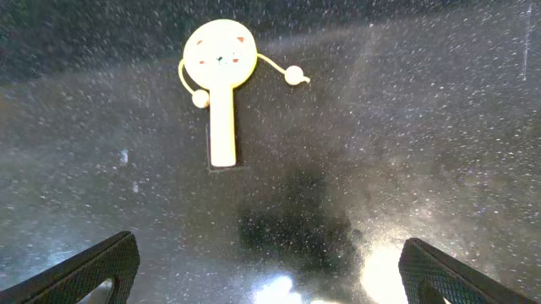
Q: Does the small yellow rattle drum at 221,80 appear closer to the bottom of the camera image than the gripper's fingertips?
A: No.
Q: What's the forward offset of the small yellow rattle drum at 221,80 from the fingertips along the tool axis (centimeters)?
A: The approach-axis offset between the TCP and the small yellow rattle drum at 221,80 is 10.2 centimeters.
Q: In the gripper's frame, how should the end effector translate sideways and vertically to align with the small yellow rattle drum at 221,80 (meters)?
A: To line the gripper up with the small yellow rattle drum at 221,80 in its own frame, it should move 0.032 meters to the left and 0.032 meters up.
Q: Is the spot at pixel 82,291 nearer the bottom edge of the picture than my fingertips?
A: Yes.
